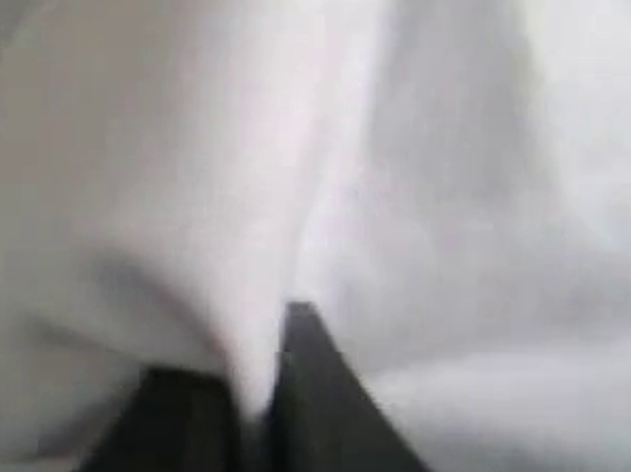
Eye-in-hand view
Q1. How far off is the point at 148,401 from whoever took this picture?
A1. 9.4 centimeters

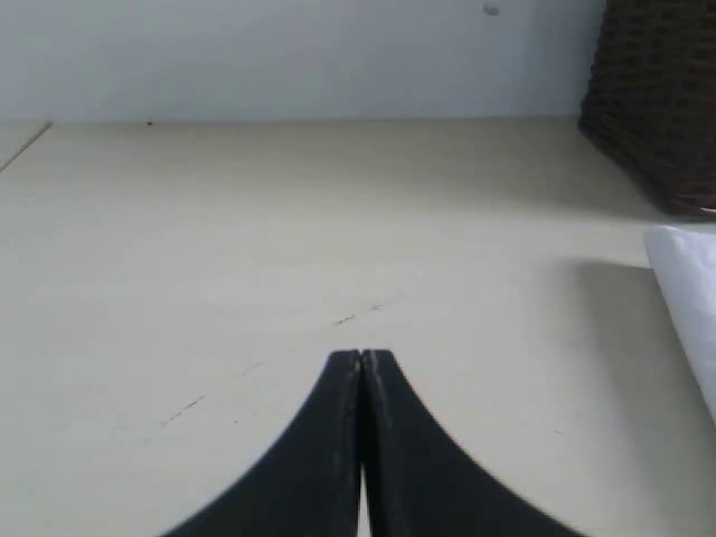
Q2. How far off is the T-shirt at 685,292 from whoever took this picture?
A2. 34.8 centimeters

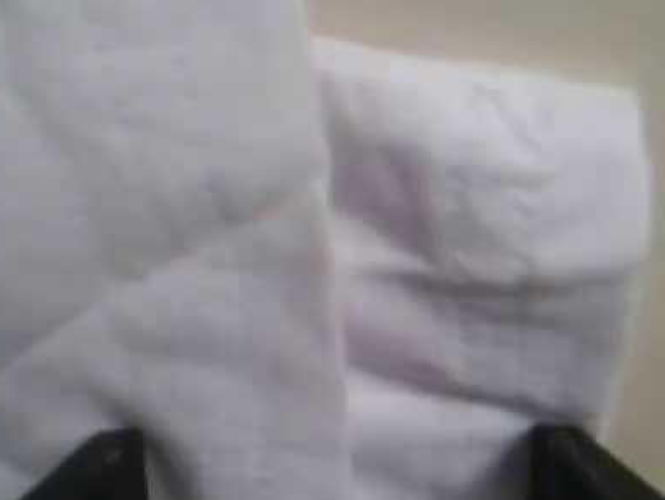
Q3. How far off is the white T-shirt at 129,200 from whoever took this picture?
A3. 9.9 centimeters

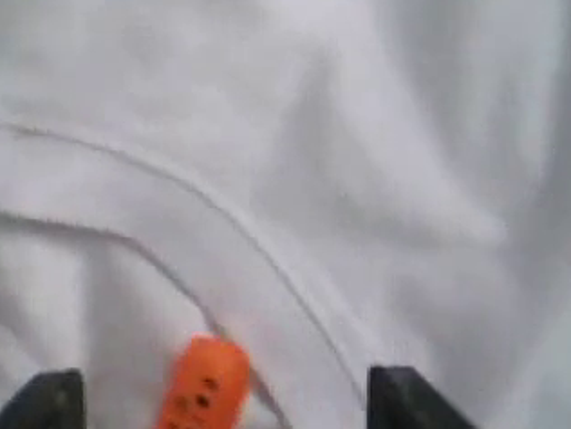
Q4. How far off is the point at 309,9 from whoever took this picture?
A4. 19.2 centimeters

